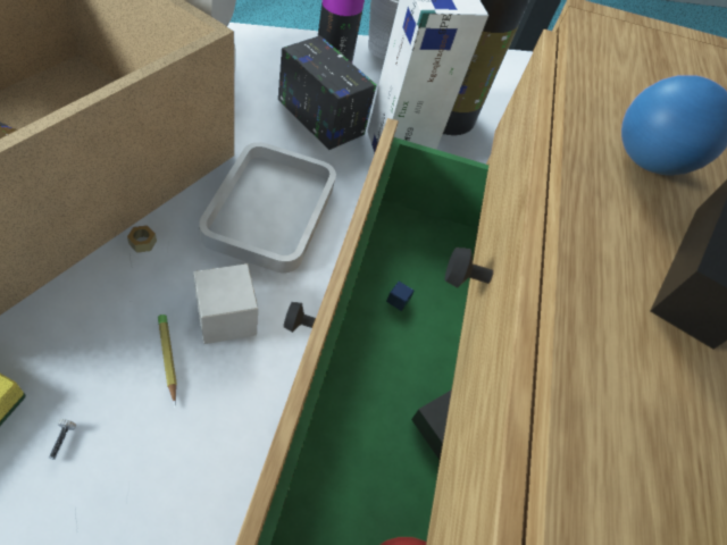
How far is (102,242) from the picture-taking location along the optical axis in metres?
0.57

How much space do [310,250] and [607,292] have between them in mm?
379

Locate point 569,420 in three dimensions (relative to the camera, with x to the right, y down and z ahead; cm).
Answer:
(8.8, 6.4, 24.8)

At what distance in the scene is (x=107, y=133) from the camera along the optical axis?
1.608ft

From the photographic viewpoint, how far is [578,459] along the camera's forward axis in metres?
0.24

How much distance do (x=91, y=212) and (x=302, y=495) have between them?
33.8 centimetres

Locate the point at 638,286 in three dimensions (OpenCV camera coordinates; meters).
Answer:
(0.142, 0.007, 0.302)

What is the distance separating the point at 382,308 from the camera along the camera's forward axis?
57.4 centimetres

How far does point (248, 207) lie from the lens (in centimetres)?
64.1

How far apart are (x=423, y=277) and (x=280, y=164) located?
23.6 centimetres

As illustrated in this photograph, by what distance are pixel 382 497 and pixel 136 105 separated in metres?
0.41

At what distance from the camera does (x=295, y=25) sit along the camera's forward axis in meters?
2.39

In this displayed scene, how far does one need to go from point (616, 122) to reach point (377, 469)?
1.064 feet

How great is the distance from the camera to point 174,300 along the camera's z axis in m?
0.56

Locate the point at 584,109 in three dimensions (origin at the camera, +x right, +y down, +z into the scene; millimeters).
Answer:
(148, -110, 388)

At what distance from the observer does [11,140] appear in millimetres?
418

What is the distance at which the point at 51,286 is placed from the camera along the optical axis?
536 mm

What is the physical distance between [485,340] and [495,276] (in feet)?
0.16
